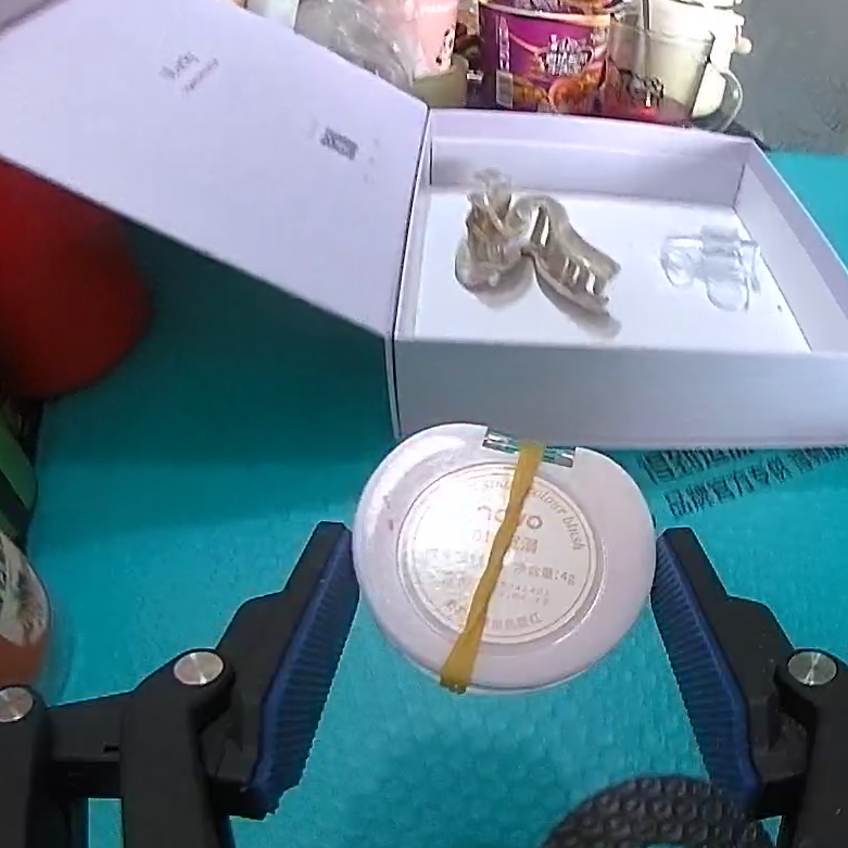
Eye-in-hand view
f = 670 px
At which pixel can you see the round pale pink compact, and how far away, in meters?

x=501, y=595, 0.101 metres

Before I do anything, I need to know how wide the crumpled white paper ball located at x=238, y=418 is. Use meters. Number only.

Crumpled white paper ball not visible

